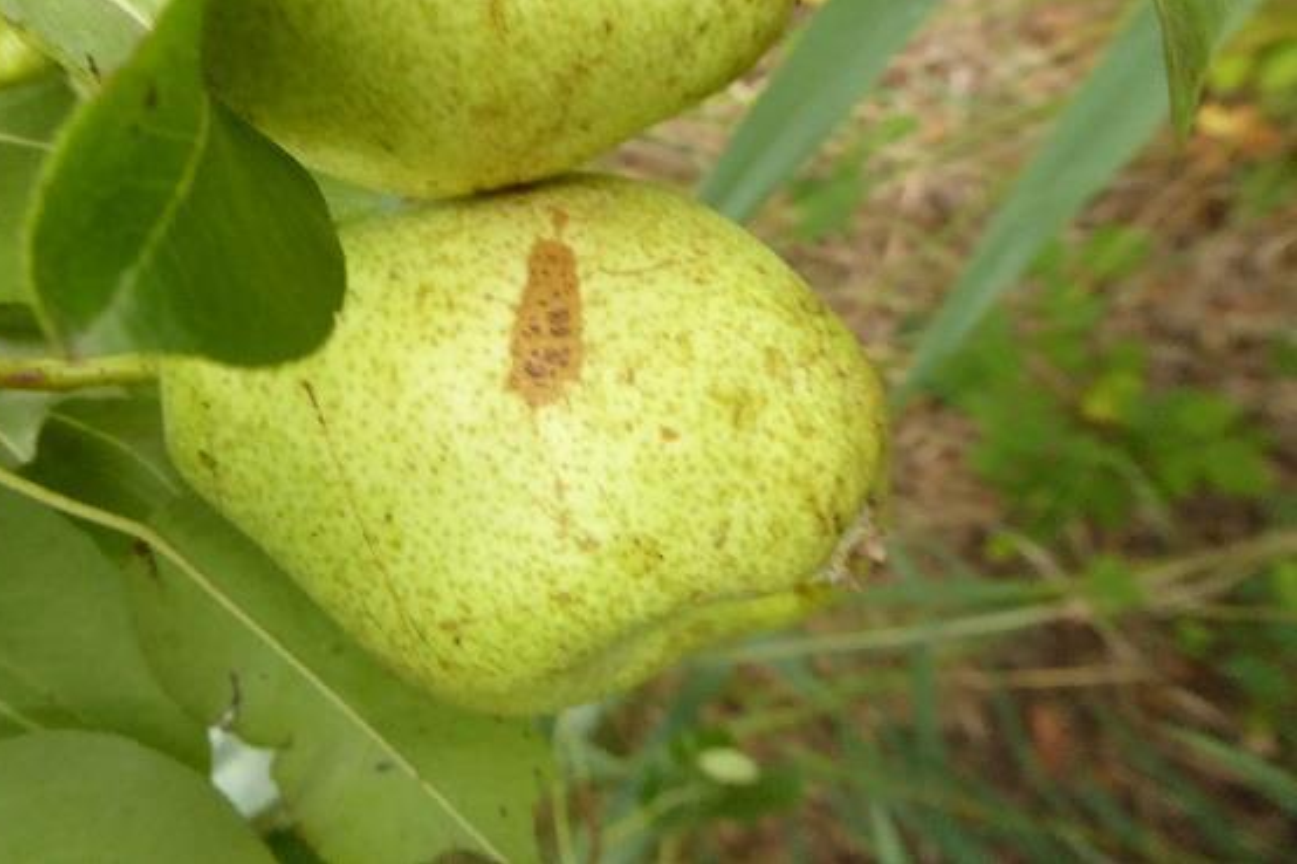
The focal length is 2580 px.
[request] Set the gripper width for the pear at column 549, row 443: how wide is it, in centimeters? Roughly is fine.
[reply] Maybe 5 cm.
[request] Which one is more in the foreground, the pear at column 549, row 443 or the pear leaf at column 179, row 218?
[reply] That's the pear leaf.
